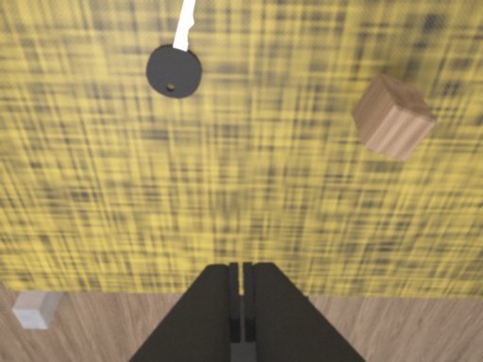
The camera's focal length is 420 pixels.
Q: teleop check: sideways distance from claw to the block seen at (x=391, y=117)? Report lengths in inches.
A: 2.7 in right
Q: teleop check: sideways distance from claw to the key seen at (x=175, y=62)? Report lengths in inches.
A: 1.1 in left
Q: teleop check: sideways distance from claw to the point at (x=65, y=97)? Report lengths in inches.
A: 3.4 in left
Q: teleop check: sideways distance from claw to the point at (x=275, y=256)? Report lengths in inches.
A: 1.1 in right
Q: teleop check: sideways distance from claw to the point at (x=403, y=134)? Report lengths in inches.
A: 2.9 in right
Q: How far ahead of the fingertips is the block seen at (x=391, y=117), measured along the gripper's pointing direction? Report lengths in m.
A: about 0.087 m
